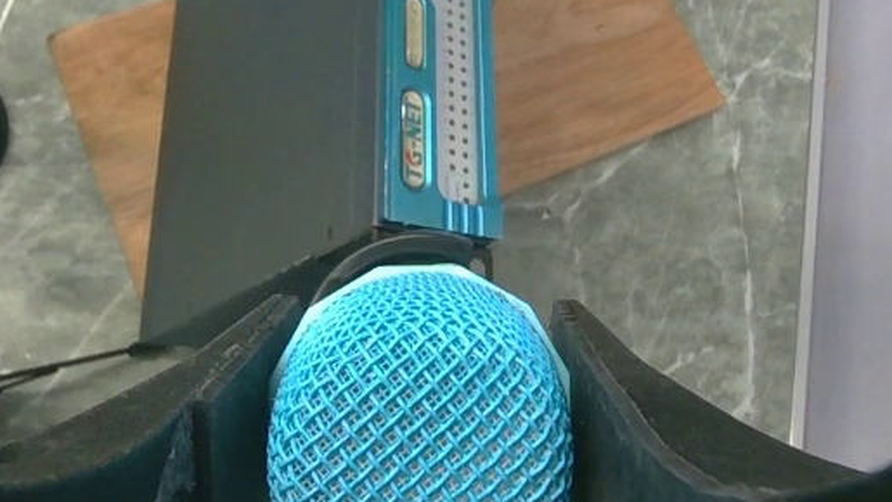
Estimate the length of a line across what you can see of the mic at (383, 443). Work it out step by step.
Real size: about 4.3 cm
Opposite edges: (269, 443), (570, 443)
Size in the image = 570 - 269 = 301 px
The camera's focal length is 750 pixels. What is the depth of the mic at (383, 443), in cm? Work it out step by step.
Distance = focal length * real size / size in the image = 750 * 4.3 / 301 = 10.7 cm
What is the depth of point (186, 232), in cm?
39.3
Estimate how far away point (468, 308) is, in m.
0.111
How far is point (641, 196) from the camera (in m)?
0.554
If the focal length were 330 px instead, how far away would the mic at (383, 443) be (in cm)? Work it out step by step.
Distance = focal length * real size / size in the image = 330 * 4.3 / 301 = 4.7 cm
